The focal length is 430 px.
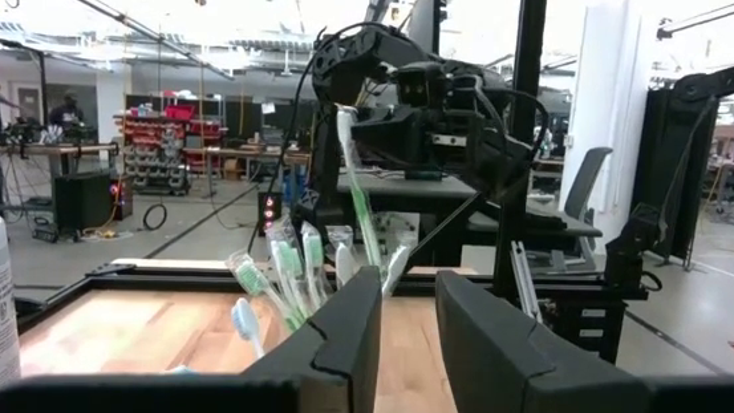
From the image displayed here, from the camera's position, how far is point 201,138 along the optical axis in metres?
4.459

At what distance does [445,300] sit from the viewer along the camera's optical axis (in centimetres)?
9.4

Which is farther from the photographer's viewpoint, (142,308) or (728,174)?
(728,174)

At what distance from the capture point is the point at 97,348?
1.499ft

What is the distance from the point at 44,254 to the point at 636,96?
4.242 meters

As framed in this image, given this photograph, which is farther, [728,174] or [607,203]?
[728,174]

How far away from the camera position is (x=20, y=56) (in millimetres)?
4380

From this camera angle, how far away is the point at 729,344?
7.034ft

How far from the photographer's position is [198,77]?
465.6cm

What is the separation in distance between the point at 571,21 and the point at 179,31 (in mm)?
3786

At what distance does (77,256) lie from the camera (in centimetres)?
292.1

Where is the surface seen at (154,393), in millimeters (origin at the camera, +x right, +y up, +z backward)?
(-18, -16, -36)

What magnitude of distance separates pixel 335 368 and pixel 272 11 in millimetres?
4885

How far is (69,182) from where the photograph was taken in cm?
330.7

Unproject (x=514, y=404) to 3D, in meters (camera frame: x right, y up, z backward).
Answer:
(0.022, -0.029, -0.062)

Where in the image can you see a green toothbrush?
(356, 186)

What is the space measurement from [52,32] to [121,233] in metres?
2.544

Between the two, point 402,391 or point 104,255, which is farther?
point 104,255
